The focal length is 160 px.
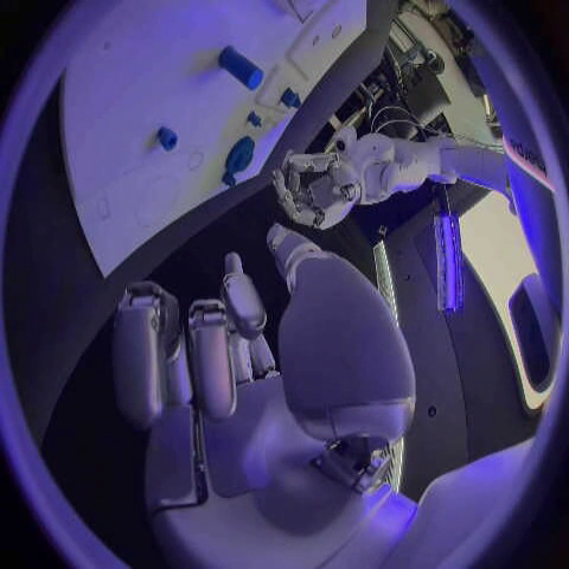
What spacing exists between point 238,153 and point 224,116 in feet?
0.25

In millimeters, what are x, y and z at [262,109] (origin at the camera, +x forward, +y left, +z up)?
(191, 29, 215)

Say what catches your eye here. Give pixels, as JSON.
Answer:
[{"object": "board", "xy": [130, 155]}]

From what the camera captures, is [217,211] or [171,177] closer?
[171,177]

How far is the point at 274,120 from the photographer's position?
242mm

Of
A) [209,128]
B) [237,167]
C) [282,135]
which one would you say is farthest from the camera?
[282,135]

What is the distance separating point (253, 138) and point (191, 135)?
0.14 meters

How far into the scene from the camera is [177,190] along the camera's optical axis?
0.567ft

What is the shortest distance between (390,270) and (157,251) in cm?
300.4

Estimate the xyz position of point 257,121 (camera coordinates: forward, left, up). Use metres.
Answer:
(0.190, 0.035, 0.193)

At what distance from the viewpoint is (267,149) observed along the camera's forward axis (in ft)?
1.07

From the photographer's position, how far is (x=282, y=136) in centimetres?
33.9

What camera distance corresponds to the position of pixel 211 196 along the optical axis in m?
0.27

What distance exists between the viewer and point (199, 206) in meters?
0.27

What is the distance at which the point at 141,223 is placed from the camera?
0.481 ft

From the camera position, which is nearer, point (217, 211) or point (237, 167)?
point (237, 167)

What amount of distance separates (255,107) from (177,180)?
0.450 feet

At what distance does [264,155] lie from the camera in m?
0.34
